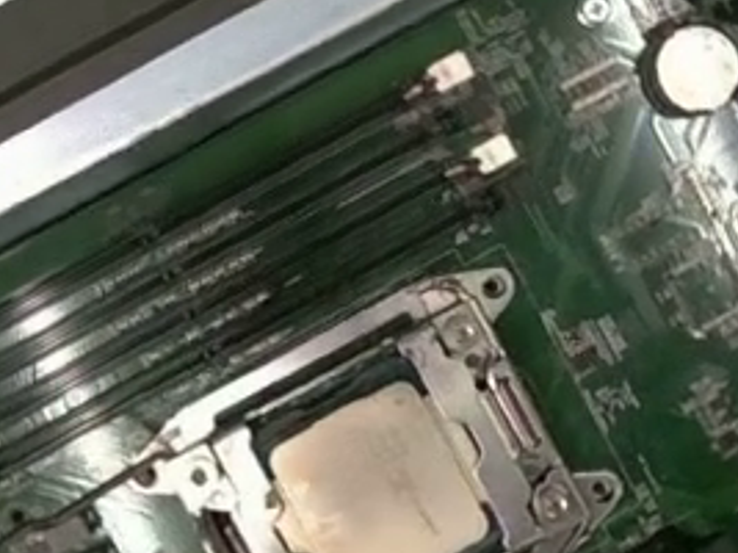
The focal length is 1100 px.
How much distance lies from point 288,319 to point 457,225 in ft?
0.151

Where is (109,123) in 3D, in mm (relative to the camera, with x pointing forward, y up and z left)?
(111, 16, 27)

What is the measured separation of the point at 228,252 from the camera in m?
0.260

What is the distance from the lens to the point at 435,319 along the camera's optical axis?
10.33 inches

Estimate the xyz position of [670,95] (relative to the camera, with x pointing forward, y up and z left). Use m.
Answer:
(0.261, 0.043, -0.072)

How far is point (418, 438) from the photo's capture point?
0.261m

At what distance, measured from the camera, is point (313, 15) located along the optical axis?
4.38 inches

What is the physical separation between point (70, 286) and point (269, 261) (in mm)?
48

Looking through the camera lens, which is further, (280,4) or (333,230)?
(333,230)

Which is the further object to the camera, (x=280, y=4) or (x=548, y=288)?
(x=548, y=288)

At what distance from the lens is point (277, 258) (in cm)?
26.2

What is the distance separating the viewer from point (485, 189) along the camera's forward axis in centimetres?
26.2

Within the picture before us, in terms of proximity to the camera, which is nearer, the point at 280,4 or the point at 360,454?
the point at 280,4

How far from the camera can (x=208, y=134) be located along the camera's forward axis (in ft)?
0.844

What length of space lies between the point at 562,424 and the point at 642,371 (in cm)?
2.3

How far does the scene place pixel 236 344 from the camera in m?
0.263

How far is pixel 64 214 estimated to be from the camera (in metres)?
0.257

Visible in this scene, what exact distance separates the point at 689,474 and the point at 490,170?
93 mm

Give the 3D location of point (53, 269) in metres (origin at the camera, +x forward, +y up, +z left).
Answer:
(0.259, 0.002, 0.075)

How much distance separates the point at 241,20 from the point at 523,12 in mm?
165

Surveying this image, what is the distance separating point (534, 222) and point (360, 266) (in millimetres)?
44
